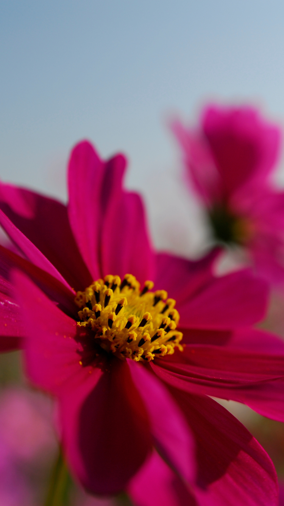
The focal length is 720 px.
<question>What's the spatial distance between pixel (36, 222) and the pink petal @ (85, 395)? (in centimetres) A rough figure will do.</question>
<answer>Straight line: 3 centimetres.</answer>
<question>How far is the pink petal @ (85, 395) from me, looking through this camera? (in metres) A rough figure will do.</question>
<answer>Around 0.07 metres.</answer>
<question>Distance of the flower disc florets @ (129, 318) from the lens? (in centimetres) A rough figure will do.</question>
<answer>Roughly 9 centimetres from the viewpoint.</answer>
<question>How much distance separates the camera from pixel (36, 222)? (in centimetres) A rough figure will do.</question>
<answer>Pixel (36, 222) sits about 10 centimetres away.</answer>
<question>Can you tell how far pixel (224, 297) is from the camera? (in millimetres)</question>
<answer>That's 113 millimetres.</answer>
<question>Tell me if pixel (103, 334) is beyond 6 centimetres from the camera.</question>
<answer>yes</answer>
